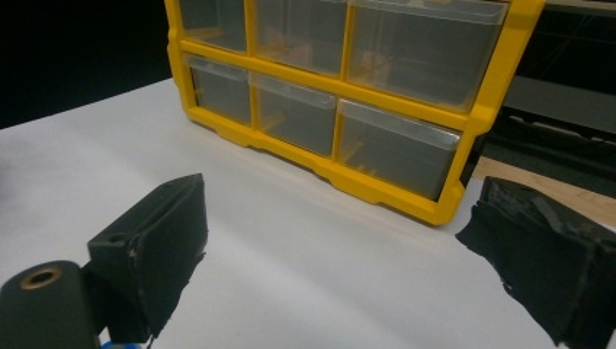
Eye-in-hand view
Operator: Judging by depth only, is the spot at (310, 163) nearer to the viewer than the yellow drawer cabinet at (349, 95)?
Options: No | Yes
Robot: No
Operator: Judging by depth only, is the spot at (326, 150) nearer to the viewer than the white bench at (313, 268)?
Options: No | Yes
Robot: No
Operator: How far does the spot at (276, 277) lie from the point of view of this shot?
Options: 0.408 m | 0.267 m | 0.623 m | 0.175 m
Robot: 0.267 m
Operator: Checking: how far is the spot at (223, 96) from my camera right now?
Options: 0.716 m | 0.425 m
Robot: 0.425 m
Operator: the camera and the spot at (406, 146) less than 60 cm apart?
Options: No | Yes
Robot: Yes
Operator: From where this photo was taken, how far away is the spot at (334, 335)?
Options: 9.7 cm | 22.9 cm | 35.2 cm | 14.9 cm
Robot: 22.9 cm
